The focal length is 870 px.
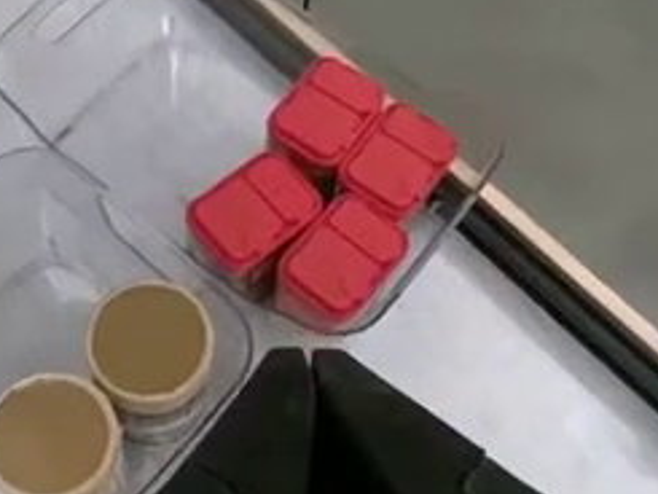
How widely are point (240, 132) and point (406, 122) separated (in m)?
0.13

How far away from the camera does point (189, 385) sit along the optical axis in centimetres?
38.5

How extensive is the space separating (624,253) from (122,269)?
1290 millimetres

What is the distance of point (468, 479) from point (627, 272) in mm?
1632

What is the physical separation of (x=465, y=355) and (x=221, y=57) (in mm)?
259

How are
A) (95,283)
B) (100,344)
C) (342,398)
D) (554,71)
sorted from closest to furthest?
1. (342,398)
2. (100,344)
3. (95,283)
4. (554,71)

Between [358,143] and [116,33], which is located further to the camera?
[116,33]

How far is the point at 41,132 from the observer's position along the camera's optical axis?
55.3 cm

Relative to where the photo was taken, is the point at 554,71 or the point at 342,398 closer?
the point at 342,398

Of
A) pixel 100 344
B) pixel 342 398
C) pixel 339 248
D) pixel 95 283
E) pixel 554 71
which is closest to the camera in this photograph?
pixel 342 398

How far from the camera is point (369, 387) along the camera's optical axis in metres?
0.09

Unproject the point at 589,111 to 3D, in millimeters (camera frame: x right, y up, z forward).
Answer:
(501, 265, 1760)

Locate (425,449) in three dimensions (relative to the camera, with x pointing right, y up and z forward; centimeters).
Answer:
(0.8, -1.8, 7.8)

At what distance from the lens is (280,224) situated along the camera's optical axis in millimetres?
458

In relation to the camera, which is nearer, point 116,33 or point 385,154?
point 385,154

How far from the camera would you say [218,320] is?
51.5 cm

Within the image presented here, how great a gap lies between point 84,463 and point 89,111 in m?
0.28

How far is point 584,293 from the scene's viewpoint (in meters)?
0.56

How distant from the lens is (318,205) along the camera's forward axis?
0.47 metres

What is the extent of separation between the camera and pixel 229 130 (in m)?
0.58

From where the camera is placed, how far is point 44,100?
0.56m

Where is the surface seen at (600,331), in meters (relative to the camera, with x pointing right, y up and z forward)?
(0.161, -0.051, 0.546)

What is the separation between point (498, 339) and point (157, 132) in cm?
25.3
